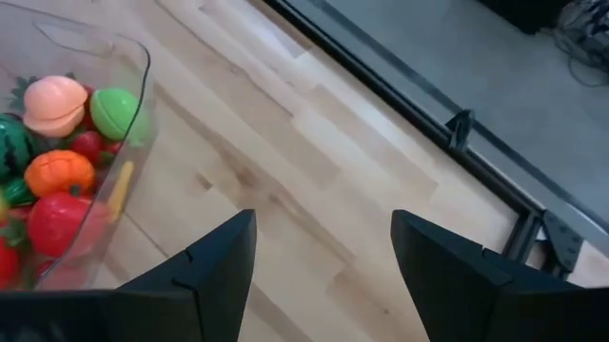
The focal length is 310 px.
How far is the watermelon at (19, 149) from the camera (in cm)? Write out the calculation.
Physical span: about 5.3 cm
Edge pixels: (19, 121), (19, 176)
Span in pixels = 176 - 121 = 55 px
Depth = focal length * physical span / span in pixels = 310 * 5.3 / 55 = 29.9 cm
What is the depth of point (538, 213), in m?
0.420
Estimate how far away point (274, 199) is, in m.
0.368
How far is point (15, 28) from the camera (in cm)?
31.1
